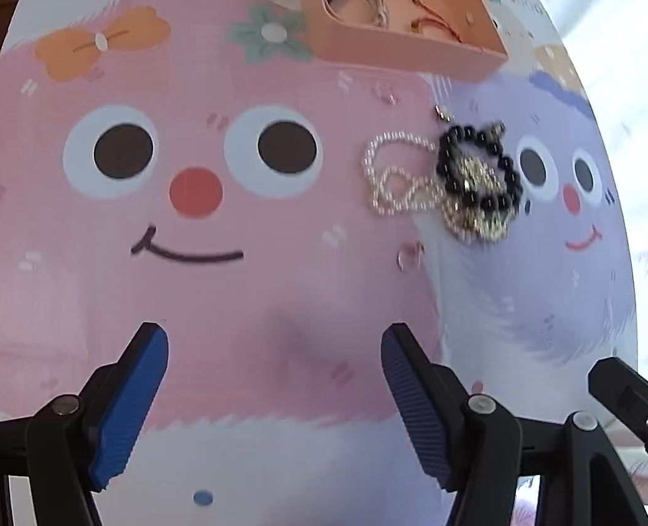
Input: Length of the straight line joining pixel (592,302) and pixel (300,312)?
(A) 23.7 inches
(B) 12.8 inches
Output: B
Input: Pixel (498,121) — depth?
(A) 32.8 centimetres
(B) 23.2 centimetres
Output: A
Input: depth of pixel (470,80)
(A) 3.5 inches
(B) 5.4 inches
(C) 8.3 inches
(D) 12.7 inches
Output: D
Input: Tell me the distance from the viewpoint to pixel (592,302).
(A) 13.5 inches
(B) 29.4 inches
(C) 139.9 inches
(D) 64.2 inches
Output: A
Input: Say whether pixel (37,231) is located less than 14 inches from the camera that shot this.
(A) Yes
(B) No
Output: A
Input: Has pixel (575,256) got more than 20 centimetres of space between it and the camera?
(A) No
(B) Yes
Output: B
